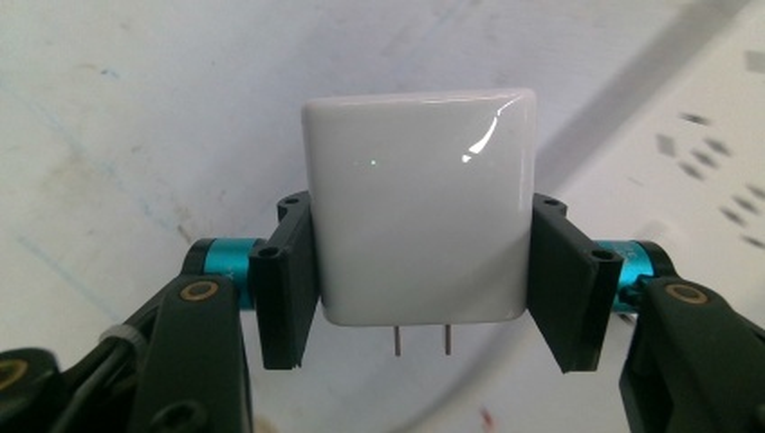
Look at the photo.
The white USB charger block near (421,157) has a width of 5 centimeters.
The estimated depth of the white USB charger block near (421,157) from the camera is 9 centimeters.
